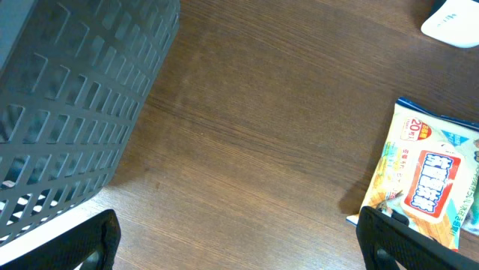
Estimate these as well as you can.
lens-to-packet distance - 14 inches
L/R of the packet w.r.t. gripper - Right
